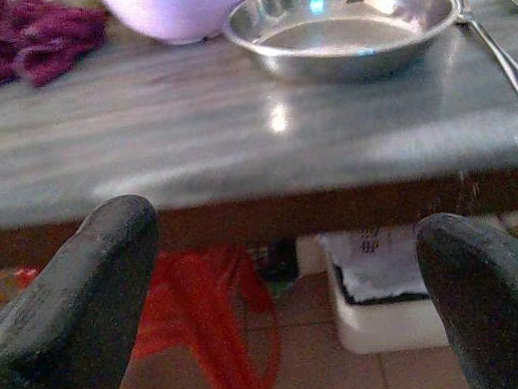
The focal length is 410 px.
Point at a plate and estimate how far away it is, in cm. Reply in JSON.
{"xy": [346, 25], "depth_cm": 31.3}
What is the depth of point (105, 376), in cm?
7.1
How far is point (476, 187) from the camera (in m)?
0.213
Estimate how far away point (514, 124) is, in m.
0.211
